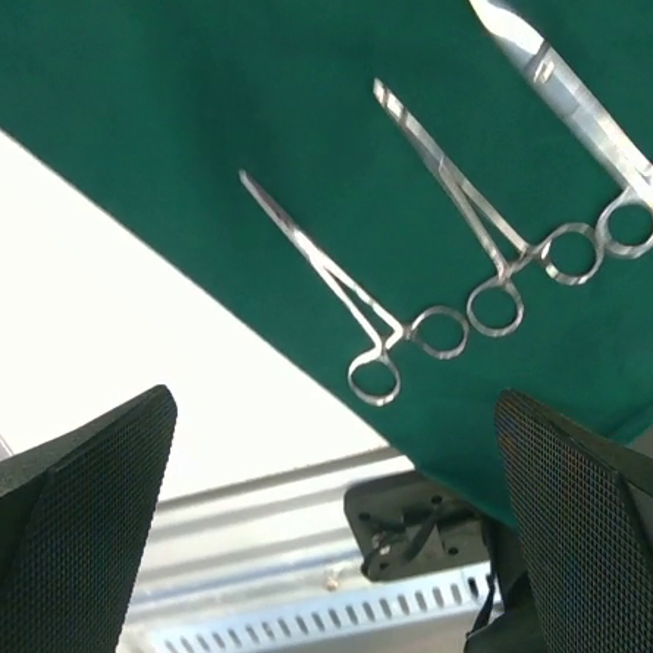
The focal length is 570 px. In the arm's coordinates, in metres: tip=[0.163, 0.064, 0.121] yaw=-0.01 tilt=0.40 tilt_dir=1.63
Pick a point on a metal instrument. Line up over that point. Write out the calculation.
Metal instrument: at (333, 275)
Spot straight below the gripper: (344, 251)
Gap right in the picture ≈ -0.005 m
Gap up in the picture ≈ -0.011 m
Picture right, in the arm's axes = (cos(yaw), sin(yaw)) = (cos(-0.01), sin(-0.01)) = (1.000, -0.010)
Picture up, in the arm's axes = (-sin(yaw), cos(yaw)) = (0.010, 1.000)
Move = gap right · picture right + gap up · picture up = -0.005 · (1.000, -0.010) + (-0.011) · (0.010, 1.000) = (-0.005, -0.011) m
Goal = tip + move = (0.163, 0.064) + (-0.005, -0.011) = (0.158, 0.053) m
Length of the move = √((-0.005)² + (-0.011)²) = 0.012 m
Lined up before moving (within 0.02 m)? 0.012 < 0.02, so yes
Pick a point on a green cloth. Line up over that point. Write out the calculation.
Green cloth: at (150, 79)
Spot straight below the gripper: (344, 251)
Gap right in the picture ≈ -0.076 m
Gap up in the picture ≈ 0.070 m
Picture right, in the arm's axes = (cos(yaw), sin(yaw)) = (cos(-0.01), sin(-0.01)) = (1.000, -0.010)
Picture up, in the arm's axes = (-sin(yaw), cos(yaw)) = (0.010, 1.000)
Move = gap right · picture right + gap up · picture up = -0.076 · (1.000, -0.010) + 0.070 · (0.010, 1.000) = (-0.075, 0.071) m
Goal = tip + move = (0.163, 0.064) + (-0.075, 0.071) = (0.088, 0.135) m
Length of the move = √((-0.075)² + 0.071²) = 0.103 m
Lined up before moving (within 0.02 m)? 0.103 ≥ 0.02, so no
